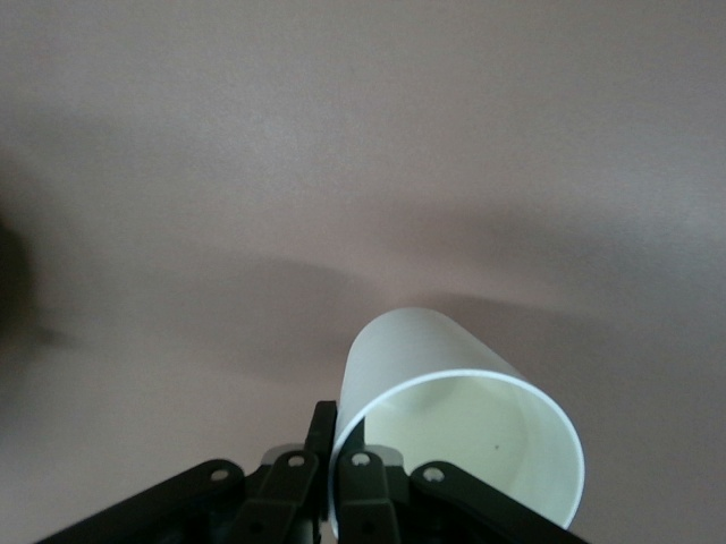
[request] In this picture, how far from the camera is the spot at 304,330? In m, please.
[reply] 0.27
[request] Give me the range from the camera to the spot at 287,156. In m, please.
[reply] 0.25
[request] In terms of distance from the camera, by what margin does the spot at 175,377 exceed the spot at 200,81? In m, please.
[reply] 0.04
[request] nearer the camera? the spot at 266,518 or the spot at 170,472
[reply] spot at 266,518
[request] Quick check: how far is the spot at 26,398 from the spot at 200,81? In m, please.
[reply] 0.25
[request] What distance separates the spot at 26,398 from the camera? In m, please.
[reply] 0.30
[request] Compute the norm of the vector from the spot at 175,377 to the spot at 304,330. In m, please.
[reply] 0.09
